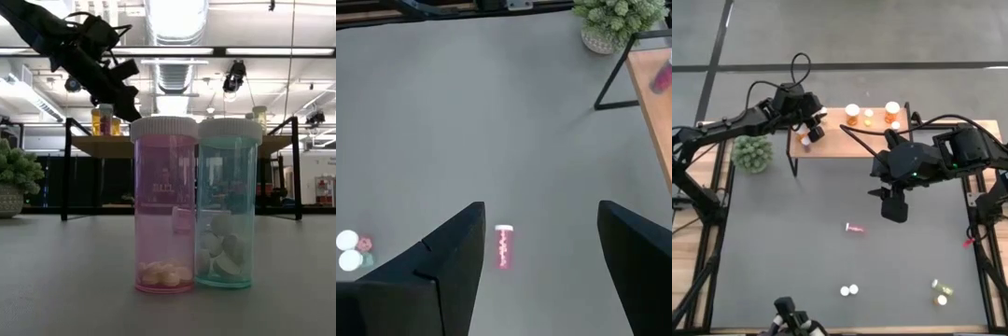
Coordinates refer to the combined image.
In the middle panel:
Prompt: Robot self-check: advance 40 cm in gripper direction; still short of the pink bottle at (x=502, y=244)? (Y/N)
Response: N

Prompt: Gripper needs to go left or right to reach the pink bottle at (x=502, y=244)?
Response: left

